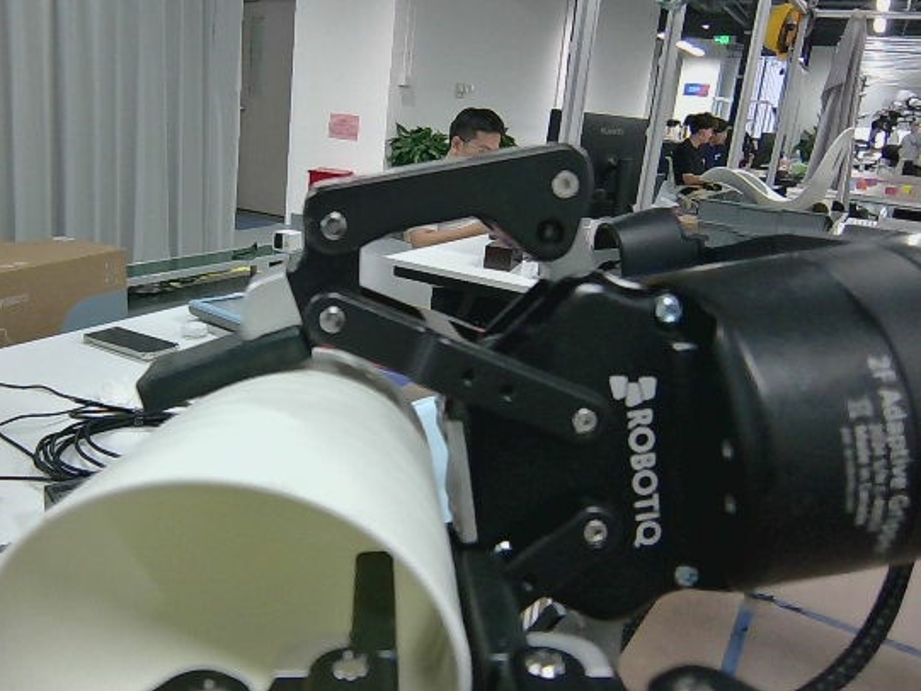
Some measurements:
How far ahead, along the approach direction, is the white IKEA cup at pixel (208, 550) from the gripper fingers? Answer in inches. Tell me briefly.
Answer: About 0.5 inches along the axis.
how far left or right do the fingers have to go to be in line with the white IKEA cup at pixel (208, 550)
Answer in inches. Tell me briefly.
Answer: 2.0 inches left, roughly.
